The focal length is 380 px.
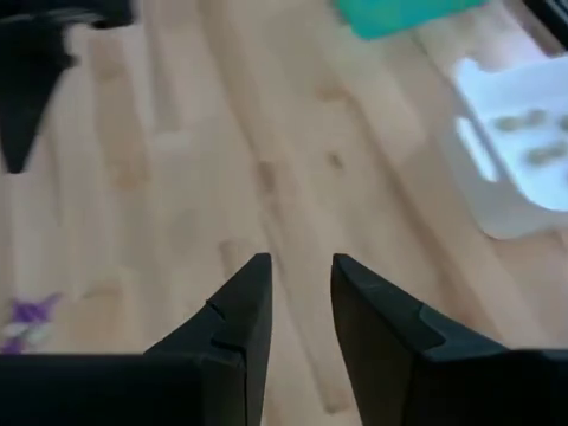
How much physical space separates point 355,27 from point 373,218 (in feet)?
0.737

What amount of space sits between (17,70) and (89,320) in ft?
0.645

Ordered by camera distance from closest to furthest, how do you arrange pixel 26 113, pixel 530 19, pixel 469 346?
pixel 469 346
pixel 26 113
pixel 530 19

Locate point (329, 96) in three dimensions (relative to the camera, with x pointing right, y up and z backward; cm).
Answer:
(4.6, 11.9, -39.5)

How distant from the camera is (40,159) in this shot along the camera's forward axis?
0.378m

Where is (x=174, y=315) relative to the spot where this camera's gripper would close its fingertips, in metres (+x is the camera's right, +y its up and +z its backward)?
(-0.096, -0.065, -0.201)

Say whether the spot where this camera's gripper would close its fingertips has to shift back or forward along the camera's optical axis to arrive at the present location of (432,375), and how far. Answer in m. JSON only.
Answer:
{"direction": "back", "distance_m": 0.053}

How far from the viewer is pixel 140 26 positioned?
45.0 centimetres

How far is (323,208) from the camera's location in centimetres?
34.4

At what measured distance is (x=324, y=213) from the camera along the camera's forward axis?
34.2 cm

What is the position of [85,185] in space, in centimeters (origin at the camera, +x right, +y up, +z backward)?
(-19.0, 2.7, -36.3)

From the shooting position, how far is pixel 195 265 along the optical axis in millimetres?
327

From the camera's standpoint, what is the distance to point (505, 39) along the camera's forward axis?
0.416m

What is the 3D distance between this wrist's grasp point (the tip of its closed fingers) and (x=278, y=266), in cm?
21.7

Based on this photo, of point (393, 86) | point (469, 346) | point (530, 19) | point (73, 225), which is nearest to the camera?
point (469, 346)

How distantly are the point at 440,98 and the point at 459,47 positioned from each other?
0.244 feet

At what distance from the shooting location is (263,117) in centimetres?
38.7

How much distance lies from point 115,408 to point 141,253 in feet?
1.044

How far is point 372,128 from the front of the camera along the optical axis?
0.377 meters

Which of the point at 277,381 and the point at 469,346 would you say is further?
the point at 277,381

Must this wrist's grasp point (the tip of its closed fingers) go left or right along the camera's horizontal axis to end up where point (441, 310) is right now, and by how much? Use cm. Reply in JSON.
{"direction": "right", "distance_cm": 11.6}

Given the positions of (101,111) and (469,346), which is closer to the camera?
(469,346)

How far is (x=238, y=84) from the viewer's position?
1.333 ft

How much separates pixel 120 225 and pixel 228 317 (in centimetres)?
30.9

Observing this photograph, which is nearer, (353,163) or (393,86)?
(353,163)

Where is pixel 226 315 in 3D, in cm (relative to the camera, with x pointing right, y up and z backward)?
(-1.0, -1.9, -7.0)

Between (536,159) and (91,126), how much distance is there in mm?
429
